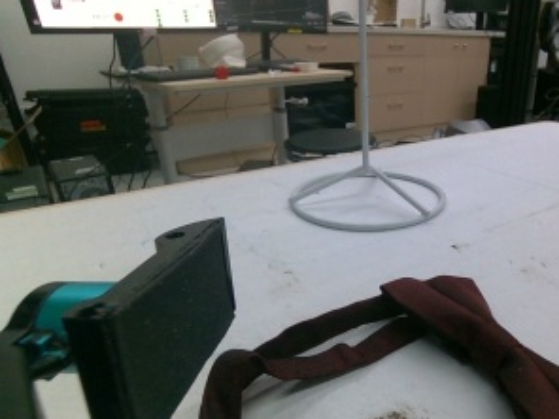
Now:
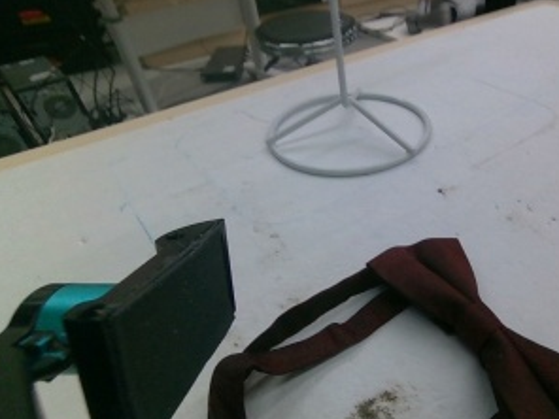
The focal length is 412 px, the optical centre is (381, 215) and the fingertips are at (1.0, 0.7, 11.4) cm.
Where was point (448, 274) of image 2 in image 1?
[463, 301]
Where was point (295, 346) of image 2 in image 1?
[300, 359]
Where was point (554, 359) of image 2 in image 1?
out of view
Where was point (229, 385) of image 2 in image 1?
[228, 378]
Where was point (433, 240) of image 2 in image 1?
[448, 277]
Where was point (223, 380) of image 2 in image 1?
[223, 370]
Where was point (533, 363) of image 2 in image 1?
[556, 381]
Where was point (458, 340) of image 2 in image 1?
[473, 369]
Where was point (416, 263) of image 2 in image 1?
[431, 290]
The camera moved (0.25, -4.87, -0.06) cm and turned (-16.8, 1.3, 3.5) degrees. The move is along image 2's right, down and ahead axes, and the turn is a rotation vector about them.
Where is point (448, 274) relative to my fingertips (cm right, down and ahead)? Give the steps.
Match in image 1: (463, 301)
Lens distortion: small
Corrected for the turn = (463, 301) rotated by (16.8, -1.3, -3.5) degrees = (453, 174)
Shift in y = 174 - 274 = -100 px
Pixels from centre = 174 - 215 = -41 px
Depth = (focal length * move down - pixels from centre * move ahead) / shift = (412 * (-4.87) - (-41) * (-0.06)) / (-100) = (-2006.44 - 2.46) / (-100) = -2008.9 / (-100) = 20.1 cm
Right of the camera = (x - centre x) * depth / focal length = (448 - 381) * 20.1 / 412 = 3.3 cm
Down from the camera = (y - centre y) * depth / focal length = (274 - 215) * 20.1 / 412 = 2.9 cm
From the fingertips = (right, down, depth) - fingertips = (3.3, 2.9, 20.1) - (1.0, 0.7, 11.4) = (2.3, 2.2, 8.7) cm
Between the fingers? no
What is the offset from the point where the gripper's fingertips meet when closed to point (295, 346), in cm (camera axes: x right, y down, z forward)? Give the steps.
Match in image 1: (300, 359)
Lens distortion: small
Corrected for the turn = (300, 359) rotated by (16.8, -1.3, -3.5) degrees = (300, 238)
Shift in y = 238 - 346 = -108 px
Pixels from centre = 238 - 215 = 23 px
Depth = (focal length * move down - pixels from centre * move ahead) / shift = (412 * (-4.87) - 23 * (-0.06)) / (-108) = (-2006.44 - (-1.38)) / (-108) = -2005.06 / (-108) = 18.6 cm
Right of the camera = (x - centre x) * depth / focal length = (295 - 381) * 18.6 / 412 = -3.9 cm
Down from the camera = (y - centre y) * depth / focal length = (346 - 215) * 18.6 / 412 = 5.9 cm
From the fingertips = (right, down, depth) - fingertips = (-3.9, 5.9, 18.6) - (1.0, 0.7, 11.4) = (-4.9, 5.2, 7.2) cm
Between the fingers? no
